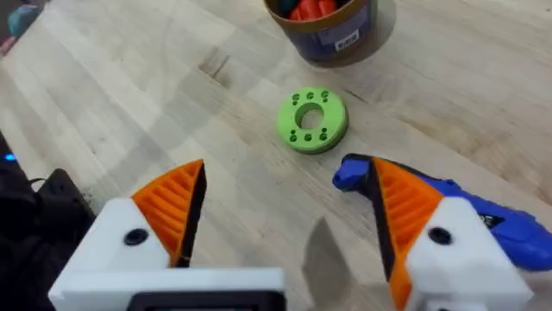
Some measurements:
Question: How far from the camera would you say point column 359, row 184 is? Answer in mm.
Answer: 336 millimetres

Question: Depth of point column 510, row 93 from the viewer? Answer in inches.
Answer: 13.3 inches

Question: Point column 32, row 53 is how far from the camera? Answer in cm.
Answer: 72.5 centimetres

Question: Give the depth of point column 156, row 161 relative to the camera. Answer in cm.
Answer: 49.1 centimetres

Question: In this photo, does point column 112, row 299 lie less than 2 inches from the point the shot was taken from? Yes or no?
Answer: No

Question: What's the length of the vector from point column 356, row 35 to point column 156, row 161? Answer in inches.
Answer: 13.5 inches

